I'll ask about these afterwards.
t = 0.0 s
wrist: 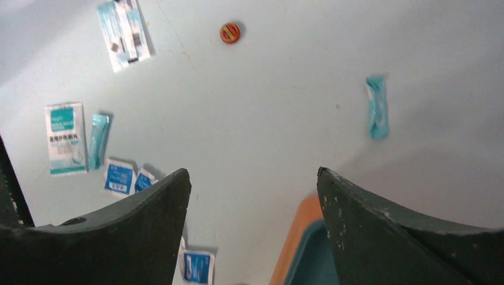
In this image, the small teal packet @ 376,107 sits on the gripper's right.
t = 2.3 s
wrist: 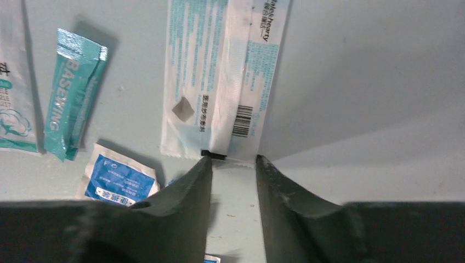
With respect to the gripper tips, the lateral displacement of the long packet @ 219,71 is 8 mm left.
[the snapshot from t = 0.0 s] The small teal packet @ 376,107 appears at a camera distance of 308 mm.
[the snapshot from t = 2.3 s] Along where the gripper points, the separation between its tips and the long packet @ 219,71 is 28 mm.
